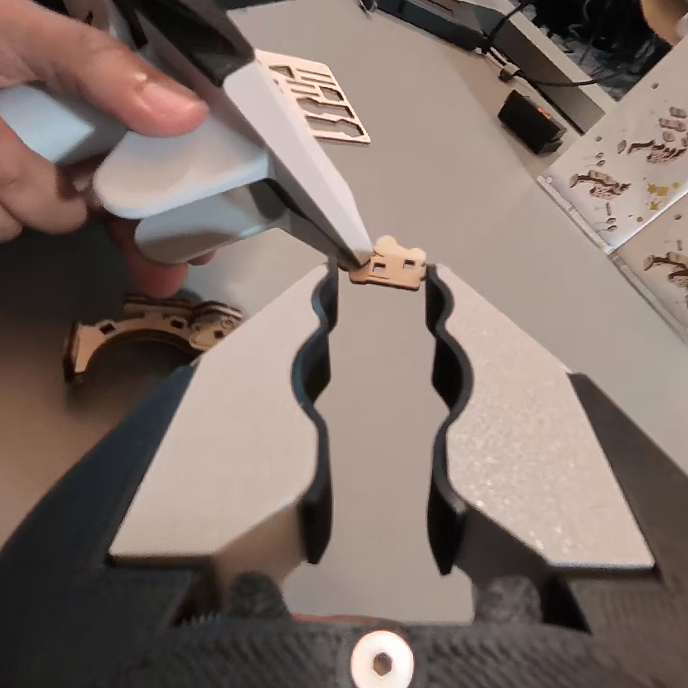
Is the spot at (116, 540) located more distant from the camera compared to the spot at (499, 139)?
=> No
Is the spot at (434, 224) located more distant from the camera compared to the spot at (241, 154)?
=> Yes
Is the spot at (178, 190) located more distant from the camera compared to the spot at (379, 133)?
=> No
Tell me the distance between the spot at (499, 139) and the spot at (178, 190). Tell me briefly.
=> Around 36.3 cm, point to point.
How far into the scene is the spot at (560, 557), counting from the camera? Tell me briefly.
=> About 6.3 cm.
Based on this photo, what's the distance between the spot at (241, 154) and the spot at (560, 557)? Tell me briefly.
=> Close to 13.0 cm.
